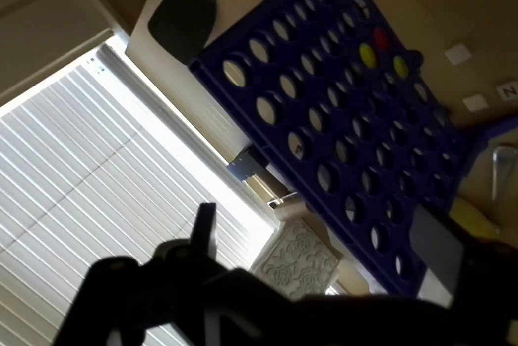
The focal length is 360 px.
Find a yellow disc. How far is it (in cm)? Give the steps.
Location: (367, 55)
Endpoints: (361, 44), (373, 68)
Span in the image = √((373 - 361)² + (68 - 44)²) = 27 px
Real span ≈ 2.5 cm
Distance from the camera = focal length · real span / span in the image = 360 · 2.5 / 27 = 33.3 cm
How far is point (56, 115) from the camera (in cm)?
68.8
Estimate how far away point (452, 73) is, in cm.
39.4
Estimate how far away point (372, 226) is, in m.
0.286
